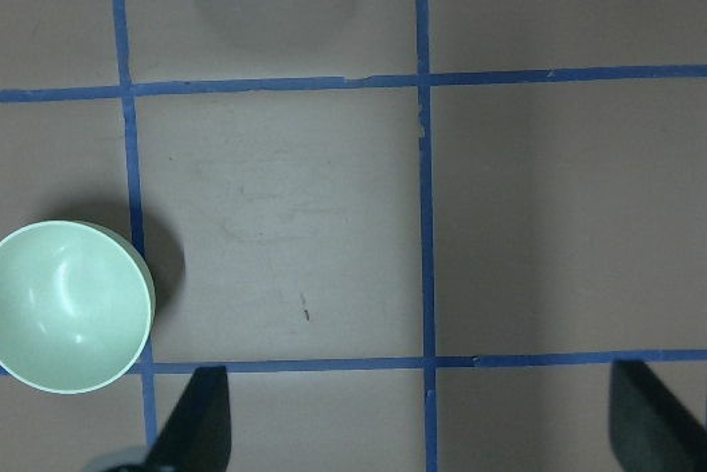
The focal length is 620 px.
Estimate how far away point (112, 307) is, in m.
0.520
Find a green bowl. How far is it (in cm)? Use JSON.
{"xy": [62, 288], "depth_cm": 51.9}
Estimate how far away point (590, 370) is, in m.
0.530
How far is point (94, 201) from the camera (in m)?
0.519
